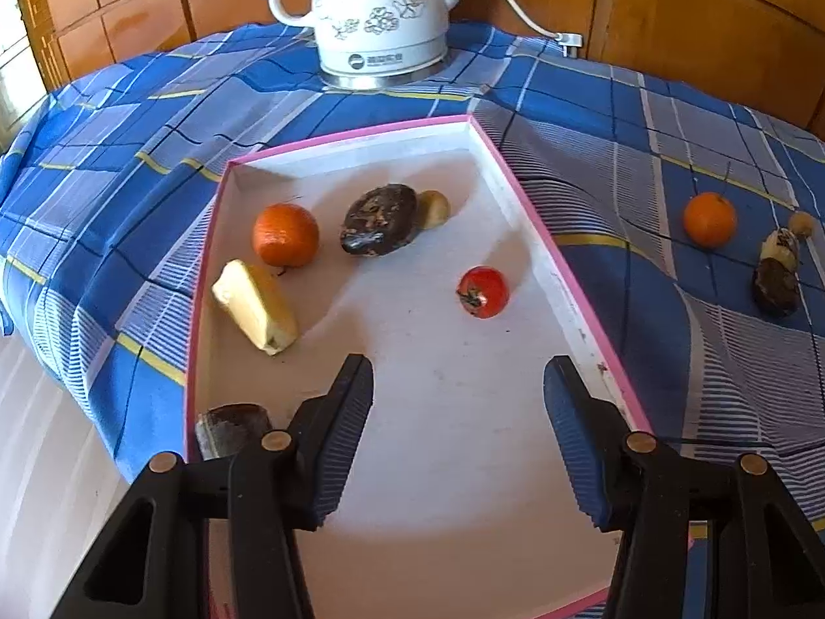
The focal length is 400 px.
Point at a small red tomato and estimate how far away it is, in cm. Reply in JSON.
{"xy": [483, 293], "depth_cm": 19.1}
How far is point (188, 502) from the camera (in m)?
0.056
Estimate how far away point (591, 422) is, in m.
0.082
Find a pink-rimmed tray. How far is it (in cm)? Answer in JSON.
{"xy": [458, 537], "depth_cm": 13.6}
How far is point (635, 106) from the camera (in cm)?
38.8
